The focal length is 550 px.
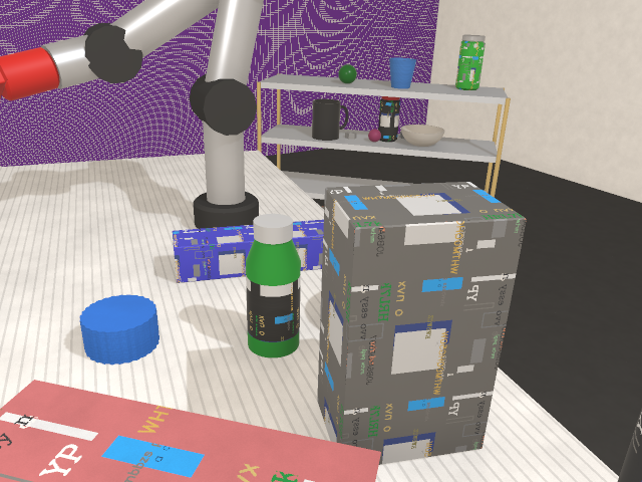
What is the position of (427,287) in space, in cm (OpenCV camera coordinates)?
(5.8, 2.5, 29.8)

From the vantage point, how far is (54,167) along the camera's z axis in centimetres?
90.3

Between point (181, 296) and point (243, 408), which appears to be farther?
point (181, 296)

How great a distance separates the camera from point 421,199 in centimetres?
31.7

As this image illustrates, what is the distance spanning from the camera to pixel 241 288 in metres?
0.547

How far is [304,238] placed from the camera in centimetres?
57.2

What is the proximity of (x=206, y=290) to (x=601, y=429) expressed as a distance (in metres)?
1.450

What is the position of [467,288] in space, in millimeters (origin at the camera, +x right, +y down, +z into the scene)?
(81, 26, 305)

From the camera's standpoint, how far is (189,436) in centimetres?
32.1

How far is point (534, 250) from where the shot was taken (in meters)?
2.696

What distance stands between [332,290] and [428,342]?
0.063 meters

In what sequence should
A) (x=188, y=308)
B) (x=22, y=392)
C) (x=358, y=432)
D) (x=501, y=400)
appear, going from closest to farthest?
(x=358, y=432)
(x=22, y=392)
(x=501, y=400)
(x=188, y=308)

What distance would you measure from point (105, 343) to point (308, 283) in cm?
20.9

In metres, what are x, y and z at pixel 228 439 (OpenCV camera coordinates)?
(-0.054, 0.115, 0.320)

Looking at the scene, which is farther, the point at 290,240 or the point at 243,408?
the point at 290,240

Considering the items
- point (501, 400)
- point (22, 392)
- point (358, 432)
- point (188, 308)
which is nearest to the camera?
point (358, 432)

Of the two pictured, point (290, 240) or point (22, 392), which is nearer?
point (22, 392)

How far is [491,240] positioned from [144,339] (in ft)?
0.921

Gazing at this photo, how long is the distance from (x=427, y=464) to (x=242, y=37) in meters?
0.465

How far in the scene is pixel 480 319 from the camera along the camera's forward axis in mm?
315

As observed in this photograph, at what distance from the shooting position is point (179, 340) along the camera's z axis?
0.461 m

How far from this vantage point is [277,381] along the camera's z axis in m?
0.417

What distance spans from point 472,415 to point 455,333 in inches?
2.58
